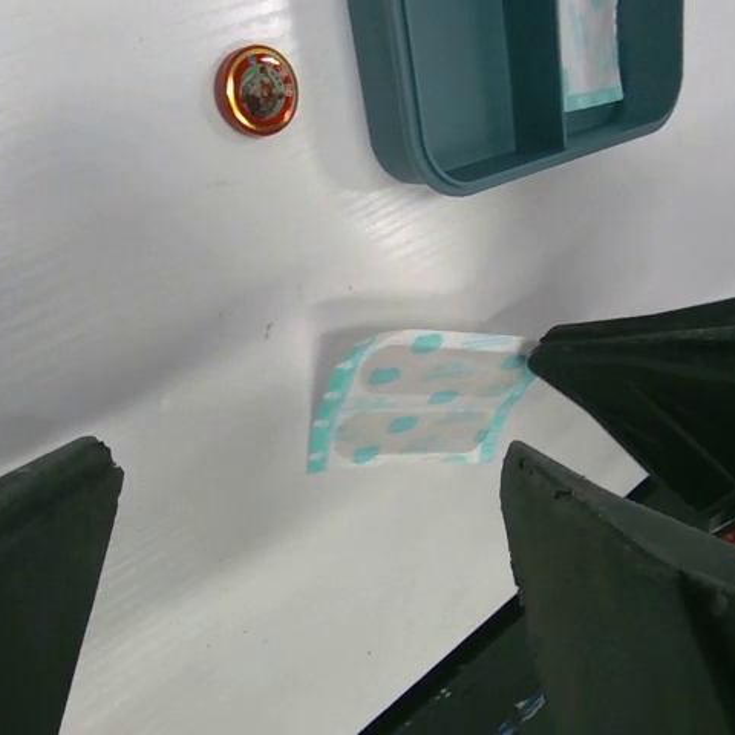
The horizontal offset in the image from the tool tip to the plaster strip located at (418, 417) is 42 millimeters right.
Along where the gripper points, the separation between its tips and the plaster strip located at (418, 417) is 79 millimeters.
